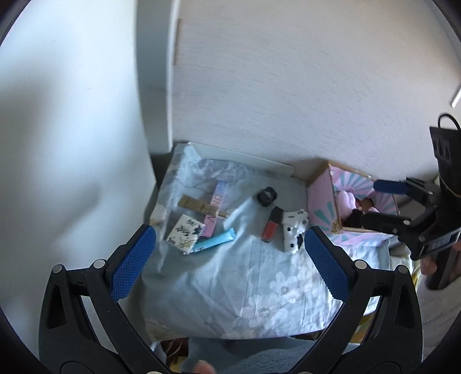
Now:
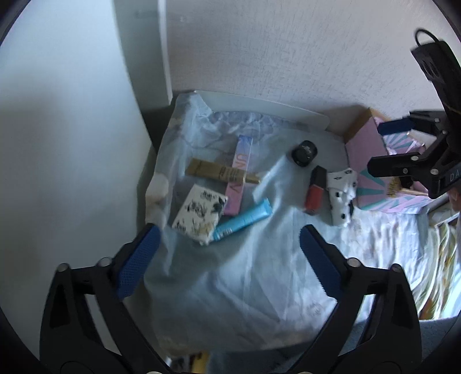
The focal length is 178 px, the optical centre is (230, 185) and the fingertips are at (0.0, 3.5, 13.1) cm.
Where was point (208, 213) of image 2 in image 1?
[191, 234]
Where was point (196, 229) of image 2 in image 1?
[182, 243]
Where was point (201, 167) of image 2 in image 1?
[189, 202]
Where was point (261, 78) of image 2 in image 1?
[238, 138]
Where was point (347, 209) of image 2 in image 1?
[296, 240]
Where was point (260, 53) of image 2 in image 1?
[237, 120]
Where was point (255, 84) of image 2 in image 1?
[233, 142]
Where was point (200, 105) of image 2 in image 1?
[192, 154]
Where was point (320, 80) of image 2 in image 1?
[284, 140]
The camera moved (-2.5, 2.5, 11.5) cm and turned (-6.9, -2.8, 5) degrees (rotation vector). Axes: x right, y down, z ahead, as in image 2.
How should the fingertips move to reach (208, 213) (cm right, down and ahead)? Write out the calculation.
Same point in image 1: (191, 234)
Lens distortion: small
With the camera's turn undone = (191, 234) rotated by (6.9, 2.8, -5) degrees = (204, 214)
Parallax in x = 204 − 208 = -4 px, too small to triangulate
Depth by eye ≈ 24.3 cm
Right of the camera = (x − centre x) × depth ÷ focal length = (208 − 230) × 24.3 ÷ 178 = -3.0 cm
Down from the camera = (y − centre y) × depth ÷ focal length = (213 − 185) × 24.3 ÷ 178 = 3.8 cm
From the fingertips = (right, down, depth) − fingertips = (-3.0, 3.8, 24.3) − (0.0, 3.5, 13.1) = (-3.0, 0.3, 11.2) cm
Is that point where the fingertips would close? no
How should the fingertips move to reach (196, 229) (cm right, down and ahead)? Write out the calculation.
Same point in image 1: (182, 243)
Lens distortion: small
With the camera's turn undone = (182, 243) rotated by (6.9, 2.8, -5) degrees = (197, 223)
Parallax in y = 223 − 229 = -6 px, too small to triangulate
Depth by eye ≈ 23.6 cm
Right of the camera ≈ -4.7 cm
Down from the camera ≈ 6.1 cm
From the fingertips = (right, down, depth) − fingertips = (-4.7, 6.1, 23.6) − (0.0, 3.5, 13.1) = (-4.7, 2.6, 10.5) cm
Is that point where the fingertips would close? no
